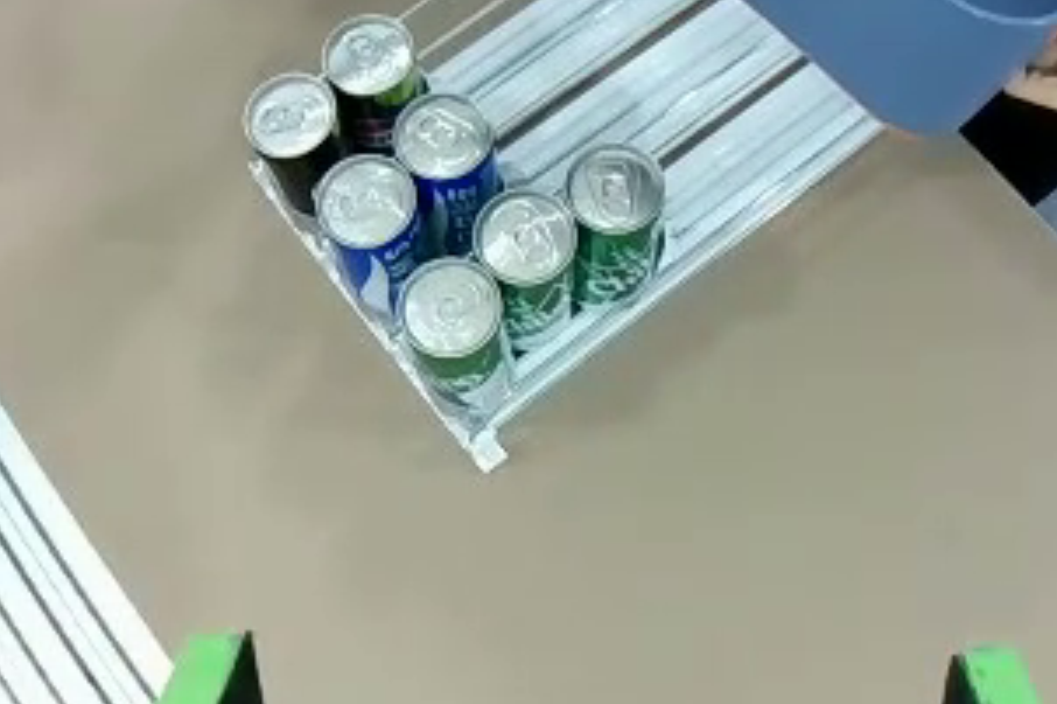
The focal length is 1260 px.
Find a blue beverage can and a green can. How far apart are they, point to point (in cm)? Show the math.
Blue beverage can: pixel (365, 201), depth ≈ 63.3 cm
Green can: pixel (453, 306), depth ≈ 61.8 cm
Offset in the image plane ≈ 7.1 cm
Depth offset = 63.3 - 61.8 = 1.5 cm
Straight-line distance = √(offset in the image plane² + depth offset²) = √(7.1² + 1.5²) = 7.3 cm
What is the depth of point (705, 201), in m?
0.780
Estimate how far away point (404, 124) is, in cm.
64.8
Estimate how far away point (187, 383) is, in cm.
75.3
